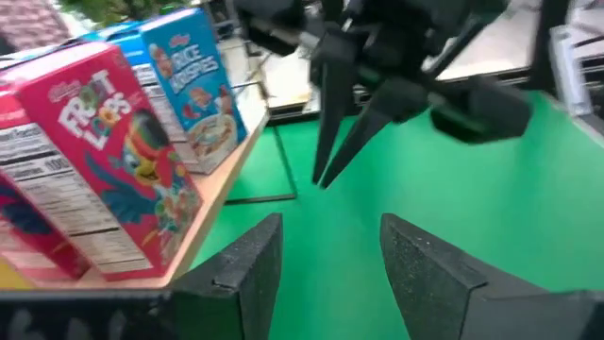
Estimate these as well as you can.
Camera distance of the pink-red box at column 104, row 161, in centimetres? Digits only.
15.3
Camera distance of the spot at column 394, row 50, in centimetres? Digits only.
17.1
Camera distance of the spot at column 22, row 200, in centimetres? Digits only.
16.9
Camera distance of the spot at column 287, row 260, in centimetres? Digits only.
36.4
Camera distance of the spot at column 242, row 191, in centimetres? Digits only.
50.4
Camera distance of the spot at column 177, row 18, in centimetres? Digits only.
23.9
